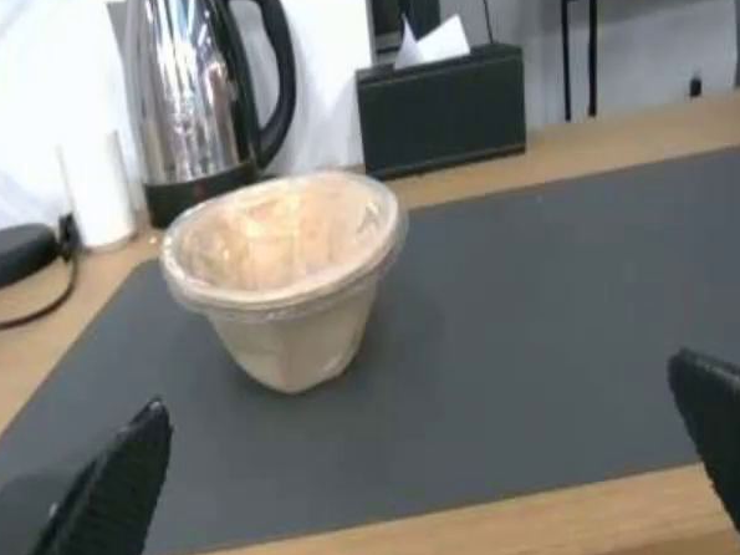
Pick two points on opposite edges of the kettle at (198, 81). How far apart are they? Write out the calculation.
Physical span ≈ 19.9 cm
Opposite edges: (127, 92), (294, 68)
Span in pixels = √((294 - 127)² + (92 - 68)²) = 169 px
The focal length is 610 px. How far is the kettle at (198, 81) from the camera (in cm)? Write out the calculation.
Distance = focal length · physical span / span in pixels = 610 · 19.9 / 169 = 71.8 cm
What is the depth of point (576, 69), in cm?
272.6
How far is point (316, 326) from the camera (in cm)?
32.2
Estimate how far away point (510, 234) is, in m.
0.505
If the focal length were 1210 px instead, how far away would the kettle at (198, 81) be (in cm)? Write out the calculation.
Distance = focal length · physical span / span in pixels = 1210 · 19.9 / 169 = 142.5 cm
